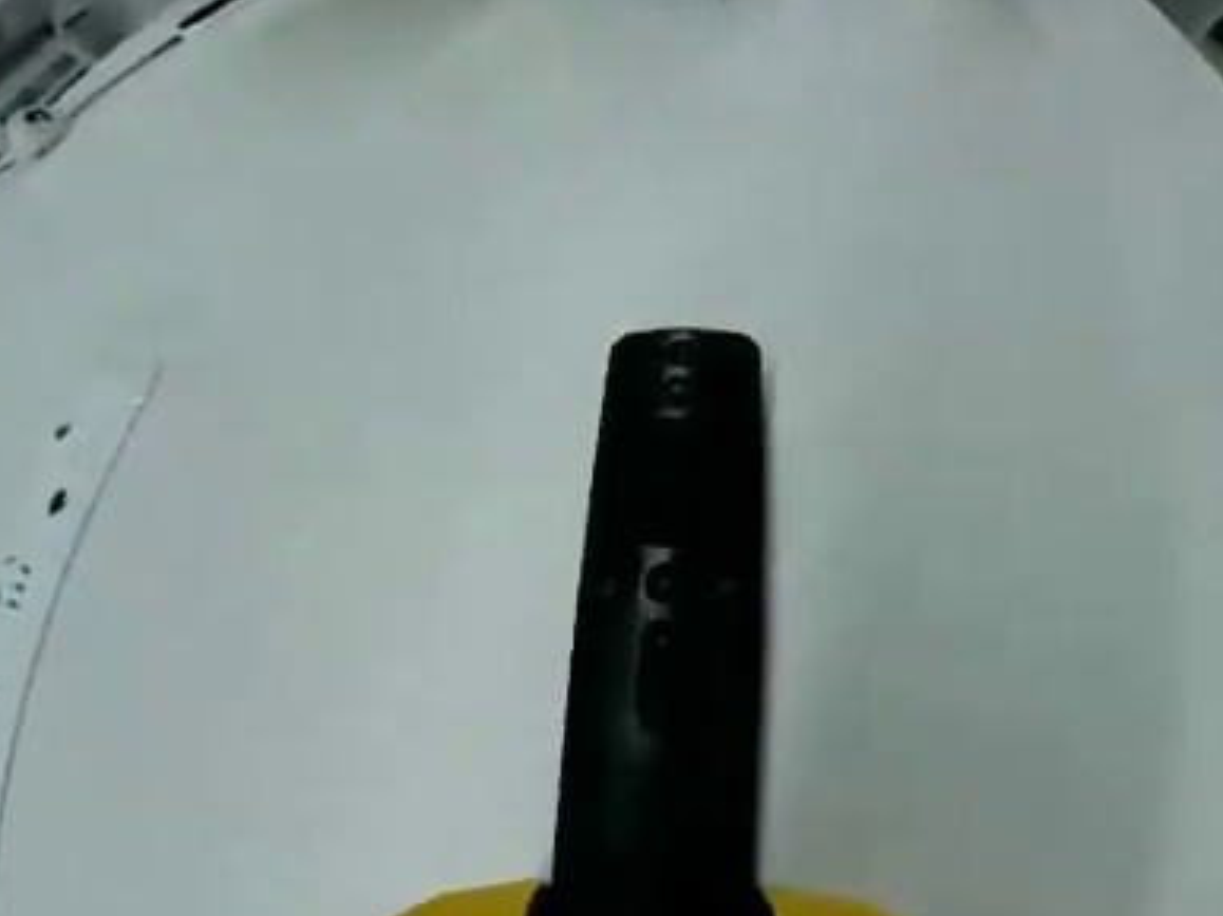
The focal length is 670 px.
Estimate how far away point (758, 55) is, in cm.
24.5
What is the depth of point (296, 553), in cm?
15.8
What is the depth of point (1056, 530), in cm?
15.5
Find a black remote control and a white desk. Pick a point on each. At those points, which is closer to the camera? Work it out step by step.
Black remote control: pixel (660, 657), depth ≈ 12.2 cm
White desk: pixel (1101, 467), depth ≈ 16.2 cm
Comparison: 12.2 < 16.2
Answer: black remote control
